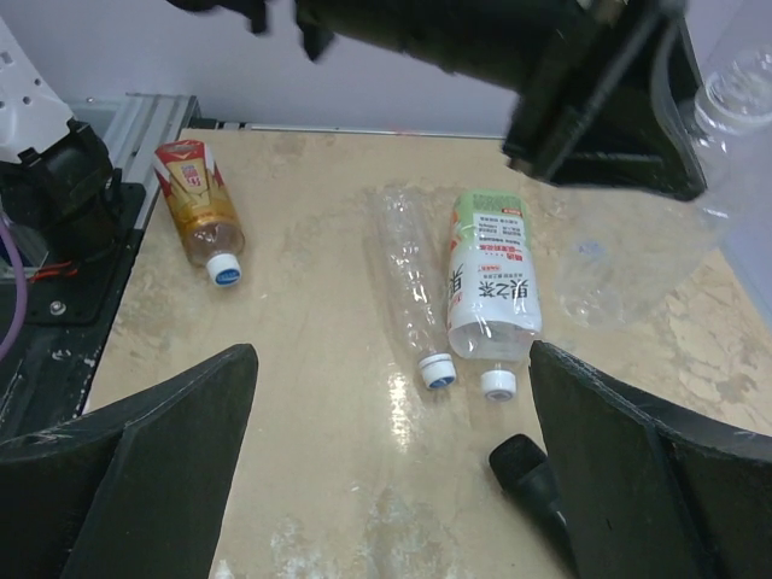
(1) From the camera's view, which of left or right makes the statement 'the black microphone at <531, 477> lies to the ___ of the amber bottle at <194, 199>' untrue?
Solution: Left
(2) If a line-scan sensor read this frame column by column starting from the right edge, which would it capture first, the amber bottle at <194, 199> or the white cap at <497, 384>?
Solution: The white cap
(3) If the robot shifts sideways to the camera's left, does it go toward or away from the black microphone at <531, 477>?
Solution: Away from
